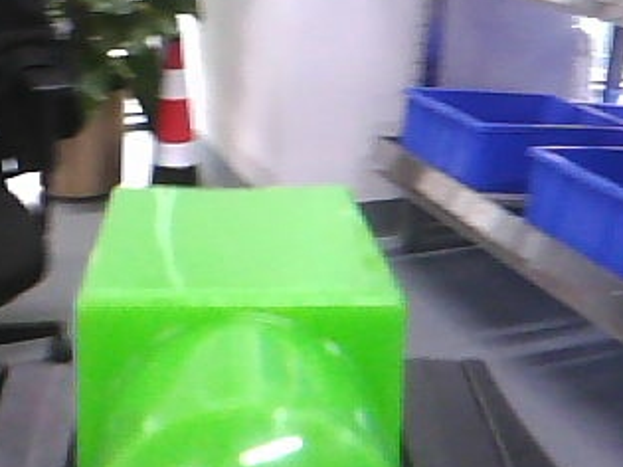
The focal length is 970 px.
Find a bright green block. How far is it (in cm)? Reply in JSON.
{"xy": [240, 452], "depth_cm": 7.6}
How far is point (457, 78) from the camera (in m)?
2.51
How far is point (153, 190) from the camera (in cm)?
11.3
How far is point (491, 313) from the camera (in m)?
2.29
